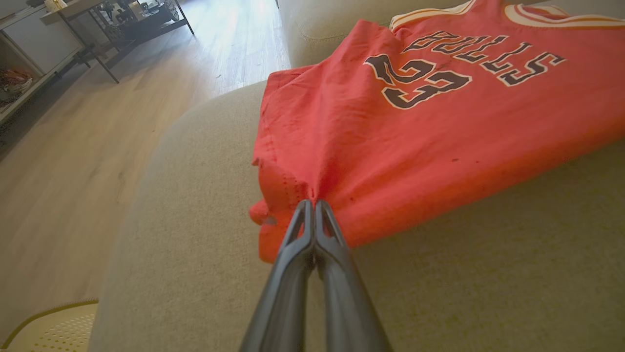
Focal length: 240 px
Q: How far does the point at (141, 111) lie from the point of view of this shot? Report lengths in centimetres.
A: 124.1 centimetres from the camera.
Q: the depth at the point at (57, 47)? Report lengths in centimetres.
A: It's about 172.7 centimetres away.
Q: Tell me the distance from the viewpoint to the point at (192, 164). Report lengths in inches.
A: About 10.7 inches from the camera.
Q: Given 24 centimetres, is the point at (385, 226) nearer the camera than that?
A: yes
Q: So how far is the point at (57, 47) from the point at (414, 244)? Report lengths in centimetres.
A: roughly 275.5 centimetres
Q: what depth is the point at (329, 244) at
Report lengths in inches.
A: 3.2 inches or so.
